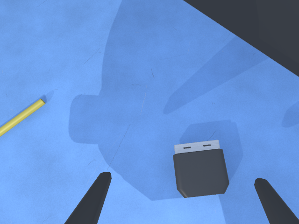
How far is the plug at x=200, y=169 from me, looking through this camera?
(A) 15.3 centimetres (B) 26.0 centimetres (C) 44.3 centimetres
(A)
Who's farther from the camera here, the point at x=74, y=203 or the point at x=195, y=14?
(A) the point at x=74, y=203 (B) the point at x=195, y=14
(B)
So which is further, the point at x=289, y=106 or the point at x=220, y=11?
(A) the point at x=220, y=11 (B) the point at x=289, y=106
(A)
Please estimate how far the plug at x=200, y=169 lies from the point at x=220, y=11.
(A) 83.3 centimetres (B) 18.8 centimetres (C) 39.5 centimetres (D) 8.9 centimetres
(C)
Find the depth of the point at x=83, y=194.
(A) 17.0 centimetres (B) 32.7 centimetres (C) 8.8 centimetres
(A)
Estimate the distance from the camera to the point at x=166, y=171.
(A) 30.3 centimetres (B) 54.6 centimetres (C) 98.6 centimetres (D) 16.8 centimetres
(D)
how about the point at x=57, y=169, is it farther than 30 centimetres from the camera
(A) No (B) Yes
(A)
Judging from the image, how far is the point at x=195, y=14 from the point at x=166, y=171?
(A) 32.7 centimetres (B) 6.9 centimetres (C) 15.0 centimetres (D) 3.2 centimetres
(C)
